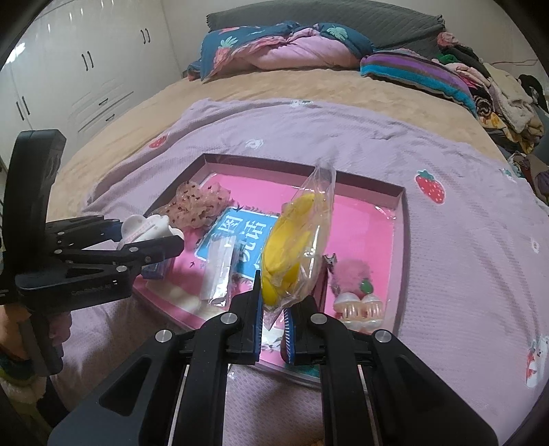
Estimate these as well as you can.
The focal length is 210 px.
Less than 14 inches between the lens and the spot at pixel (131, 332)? Yes
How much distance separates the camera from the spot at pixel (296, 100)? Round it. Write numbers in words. Nineteen inches
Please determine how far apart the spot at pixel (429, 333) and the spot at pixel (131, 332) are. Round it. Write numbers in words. Twelve inches
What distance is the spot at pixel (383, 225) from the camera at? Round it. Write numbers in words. Nine inches
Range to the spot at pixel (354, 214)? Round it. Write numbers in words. Ten inches
